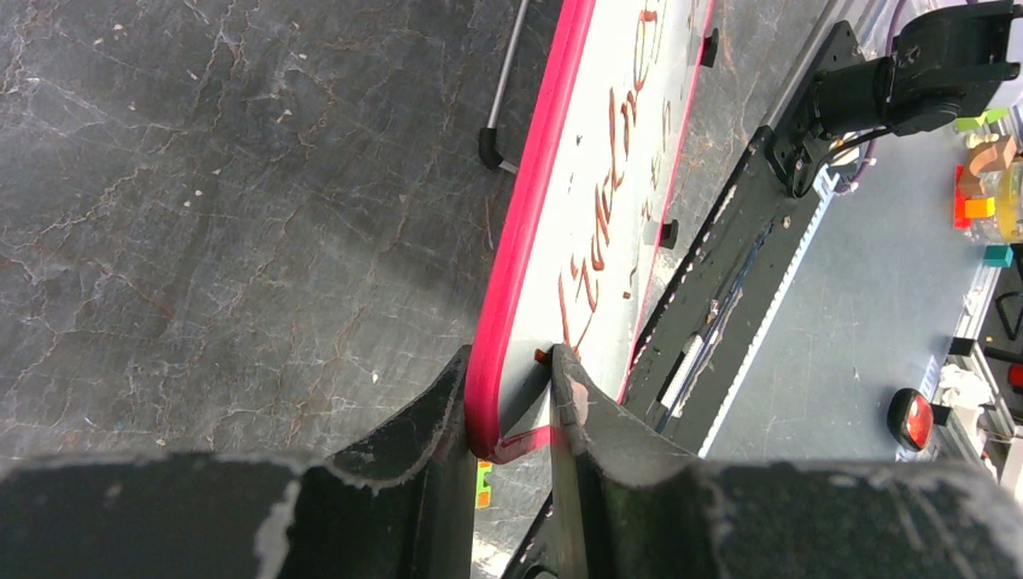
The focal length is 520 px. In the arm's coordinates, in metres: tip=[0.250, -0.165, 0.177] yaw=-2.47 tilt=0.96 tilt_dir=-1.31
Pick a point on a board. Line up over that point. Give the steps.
Board: pixel (570, 296)
Where the gripper would land: (366, 316)
Error right in the picture ≈ 0.012 m
Error up in the picture ≈ 0.018 m
Picture right, in the arm's axes = (cos(yaw), sin(yaw)) = (cos(-2.47), sin(-2.47)) = (-0.783, -0.622)
Picture up, in the arm's axes = (-sin(yaw), cos(yaw)) = (0.622, -0.783)
Move = error right × picture right + error up × picture up = 0.012 × (-0.783, -0.622) + 0.018 × (0.622, -0.783) = (0.002, -0.022) m
Goal = tip + move = (0.250, -0.165) + (0.002, -0.022) = (0.252, -0.187) m
Distance to move = √(0.002² + (-0.022)²) = 0.022 m
Lined up before the move (within 0.02 m)? 0.022 ≥ 0.02, so no
